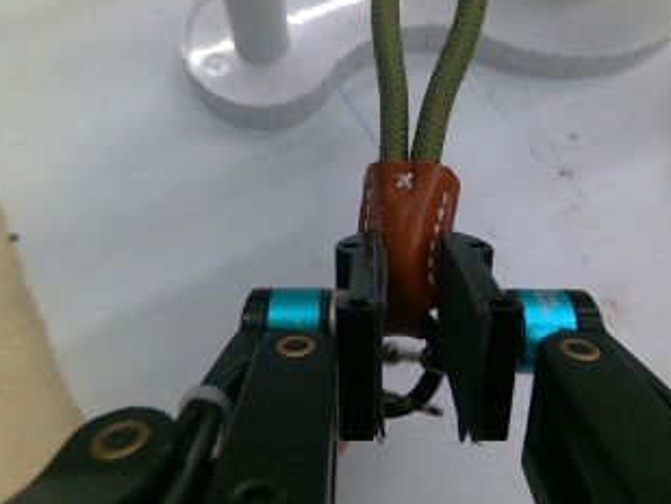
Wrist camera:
* **pixel (441, 233) depth estimate:** 11 cm
* **est. distance pixel (441, 233) to pixel (526, 233):** 9 cm
* **which farther pixel (209, 431) or pixel (257, 244):** pixel (257, 244)
* **which farther pixel (578, 394) or pixel (33, 333):** pixel (33, 333)
